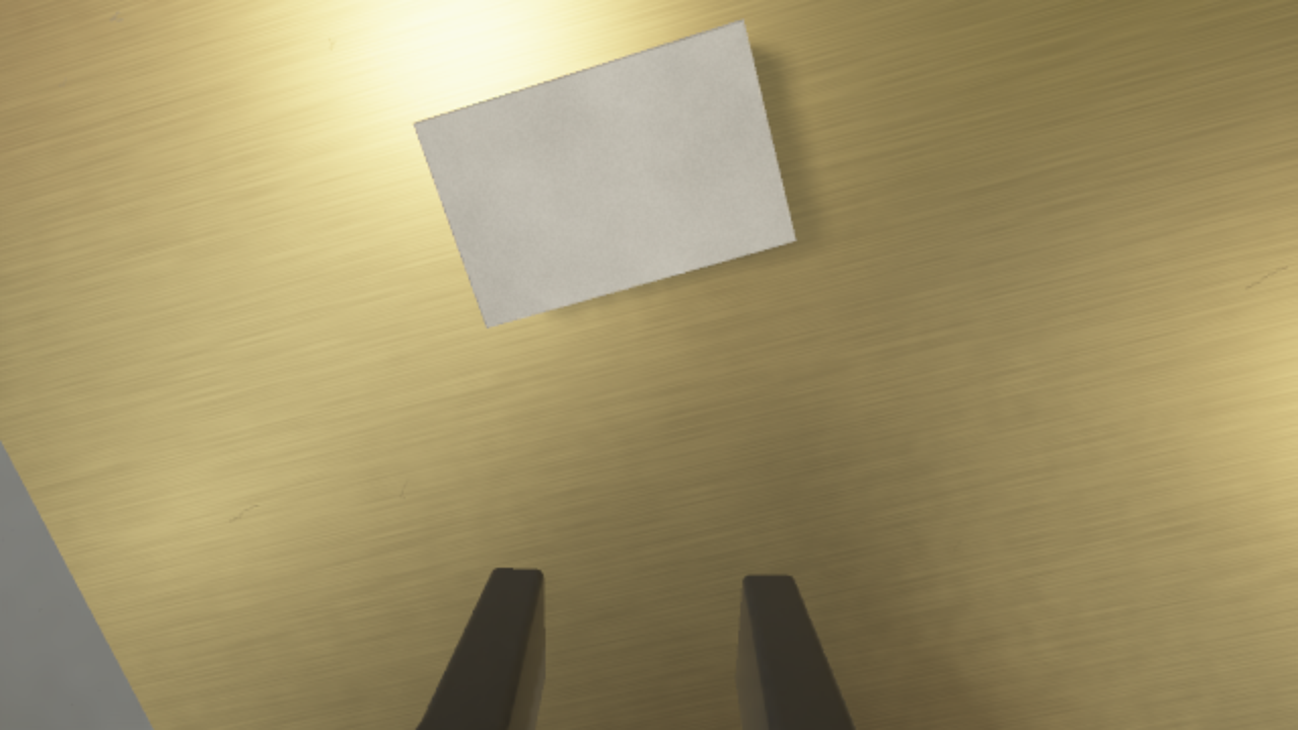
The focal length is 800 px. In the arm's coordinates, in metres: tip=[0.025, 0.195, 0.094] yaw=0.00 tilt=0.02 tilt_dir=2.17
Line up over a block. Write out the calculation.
Block: pixel (609, 175)
Going straight down, the gripper lands at: (656, 323)
Offset right in the image ≈ -0.013 m
Offset up in the image ≈ 0.052 m
Image right, in the arm's axes = (cos(yaw), sin(yaw)) = (cos(0.00), sin(0.00)) = (1.000, 0.000)
Image up, in the arm's axes = (-sin(yaw), cos(yaw)) = (0.000, 1.000)
Move = offset right * image right + offset up * image up = -0.013 * (1.000, 0.000) + 0.052 * (0.000, 1.000) = (-0.013, 0.052) m
Target = tip + move = (0.025, 0.195) + (-0.013, 0.052) = (0.012, 0.247) m
Distance to move = sqrt((-0.013)^2 + 0.052^2) = 0.054 m
Lined up to begin with (within 0.02 m)? 0.054 >= 0.02, so no
